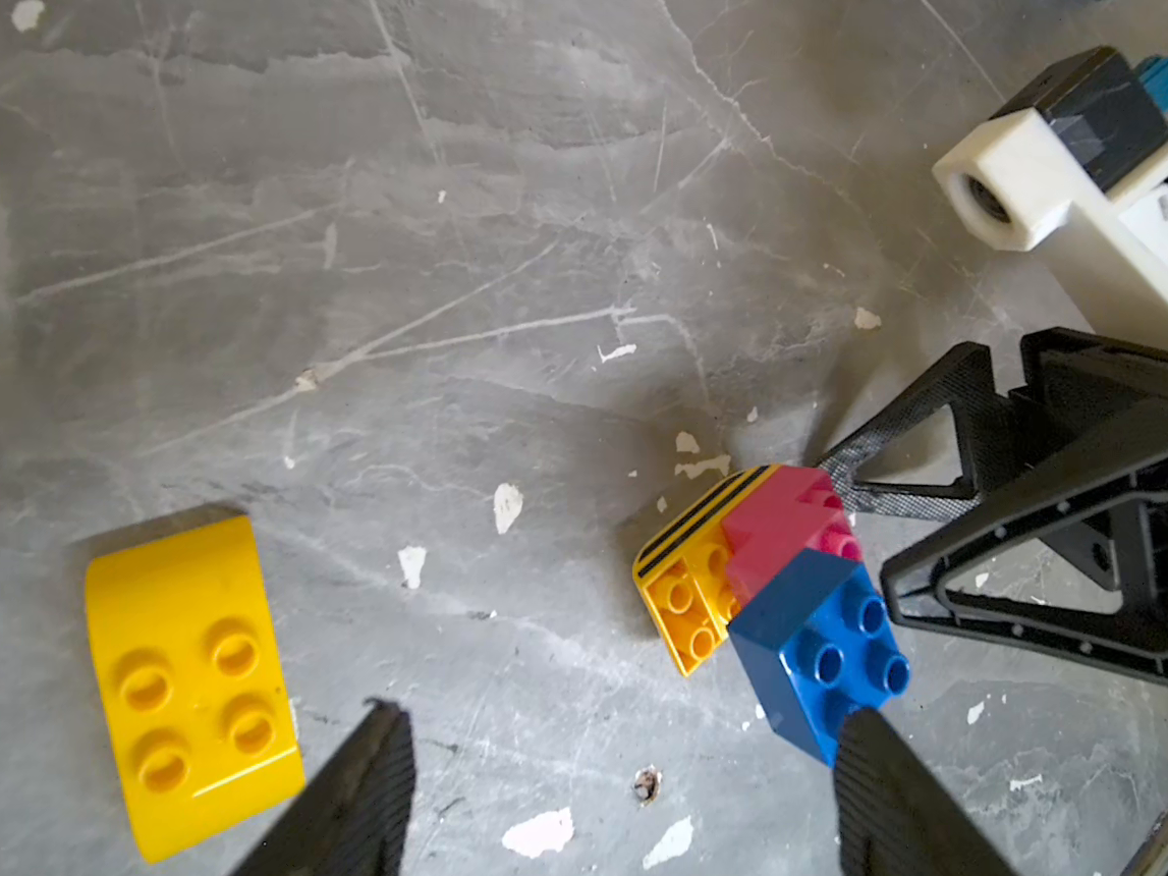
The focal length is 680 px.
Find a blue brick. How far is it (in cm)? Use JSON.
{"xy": [822, 659], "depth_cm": 16.5}
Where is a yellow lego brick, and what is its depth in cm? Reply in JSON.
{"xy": [176, 599], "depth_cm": 14.6}
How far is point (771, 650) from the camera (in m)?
0.164
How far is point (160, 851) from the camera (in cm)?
14.3
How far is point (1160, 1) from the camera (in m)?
0.436
